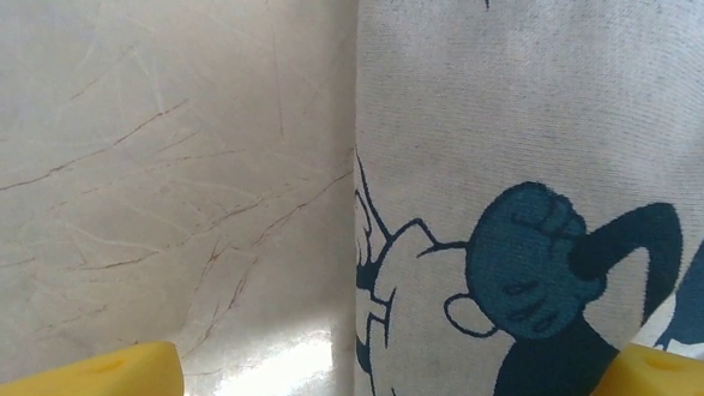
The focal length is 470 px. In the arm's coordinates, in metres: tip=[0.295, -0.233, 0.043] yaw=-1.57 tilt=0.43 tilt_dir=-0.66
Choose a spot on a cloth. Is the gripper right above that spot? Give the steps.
Cloth: at (564, 54)
Spot straight below the gripper: (380, 367)
Error right in the image ≈ 0.021 m
Error up in the image ≈ 0.057 m
Image right, in the arm's axes = (cos(yaw), sin(yaw)) = (cos(-1.57), sin(-1.57)) = (0.001, -1.000)
Image up, in the arm's axes = (-sin(yaw), cos(yaw)) = (1.000, 0.001)
Move = error right * image right + error up * image up = 0.021 * (0.001, -1.000) + 0.057 * (1.000, 0.001) = (0.057, -0.021) m
Goal = tip + move = (0.295, -0.233) + (0.057, -0.021) = (0.352, -0.254) m
Distance to move = sqrt(0.057^2 + (-0.021)^2) = 0.061 m
Lined up (within 0.02 m)? 0.061 >= 0.02, so no
